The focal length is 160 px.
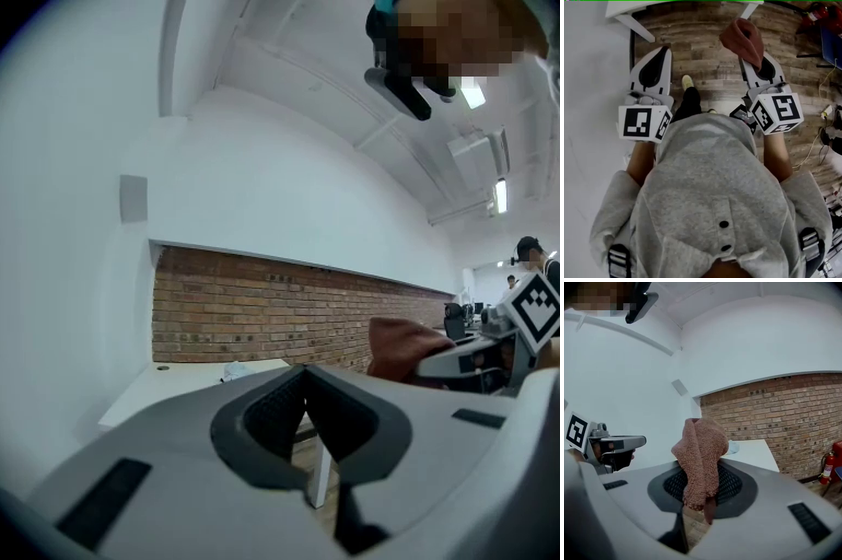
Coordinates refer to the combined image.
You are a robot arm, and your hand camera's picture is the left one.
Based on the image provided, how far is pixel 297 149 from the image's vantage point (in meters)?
1.36

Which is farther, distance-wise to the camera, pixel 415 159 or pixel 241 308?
pixel 415 159

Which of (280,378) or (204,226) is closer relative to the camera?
(280,378)

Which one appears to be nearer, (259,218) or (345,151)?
(259,218)

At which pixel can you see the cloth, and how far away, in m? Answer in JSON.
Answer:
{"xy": [403, 345], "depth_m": 0.151}

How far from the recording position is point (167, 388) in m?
0.55

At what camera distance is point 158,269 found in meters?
0.95

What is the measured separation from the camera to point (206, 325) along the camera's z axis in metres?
1.00

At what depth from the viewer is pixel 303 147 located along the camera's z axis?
4.576ft

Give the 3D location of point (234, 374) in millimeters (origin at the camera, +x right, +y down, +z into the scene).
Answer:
(-204, 405, 659)

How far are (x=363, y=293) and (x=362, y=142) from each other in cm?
202.6

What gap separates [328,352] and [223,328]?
864 mm

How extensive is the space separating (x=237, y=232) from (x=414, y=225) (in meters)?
2.69

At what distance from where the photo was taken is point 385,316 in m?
1.66

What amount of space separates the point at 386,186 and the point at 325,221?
1.59m

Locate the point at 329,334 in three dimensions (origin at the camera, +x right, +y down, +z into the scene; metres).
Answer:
(0.415, 0.464, 1.325)

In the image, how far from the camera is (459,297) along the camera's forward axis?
2.74 metres

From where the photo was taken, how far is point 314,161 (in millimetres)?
1412

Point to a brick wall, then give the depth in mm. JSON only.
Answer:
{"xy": [240, 318], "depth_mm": 1084}
